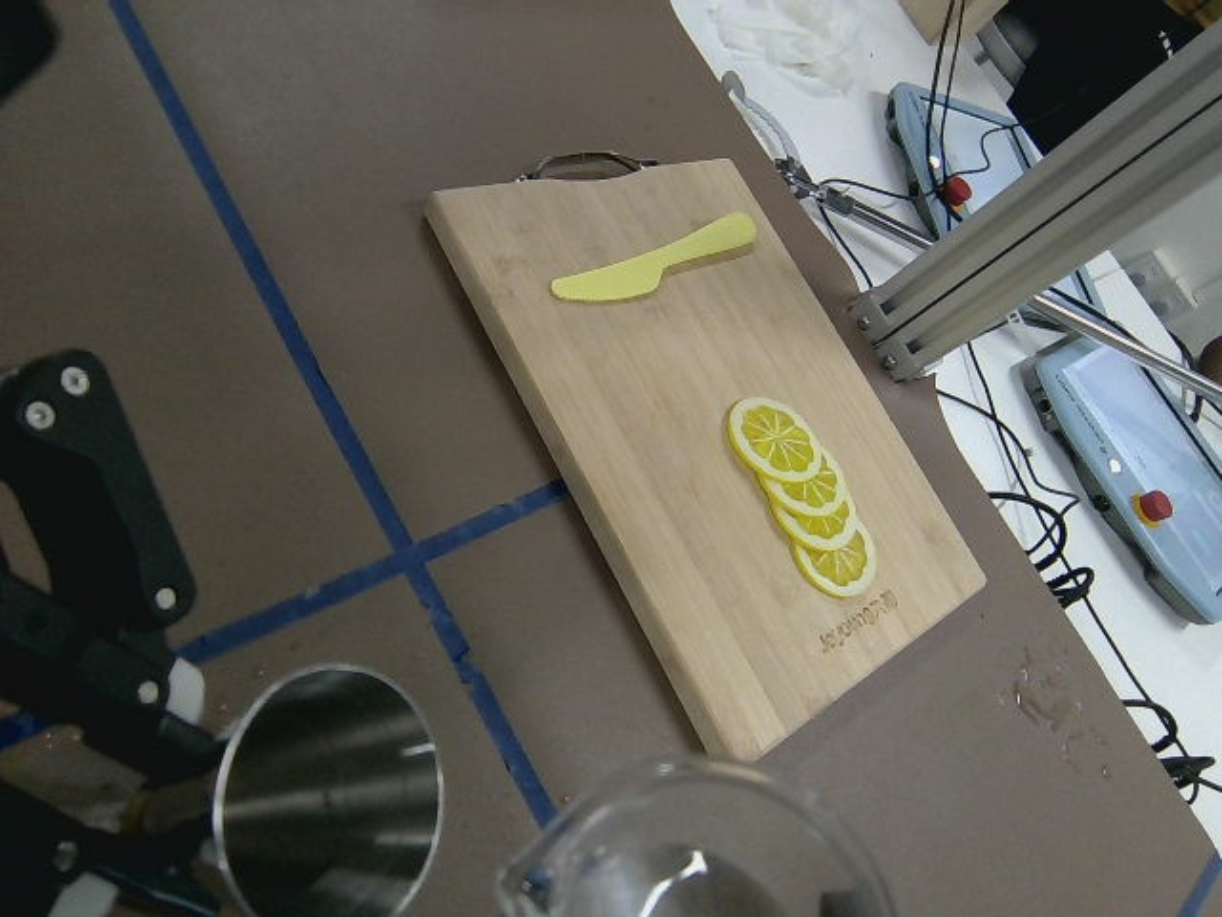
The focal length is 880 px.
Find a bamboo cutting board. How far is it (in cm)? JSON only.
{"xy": [631, 386], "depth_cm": 47.5}
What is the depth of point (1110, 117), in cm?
46.7
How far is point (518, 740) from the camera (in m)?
0.380
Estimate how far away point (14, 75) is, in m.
0.084
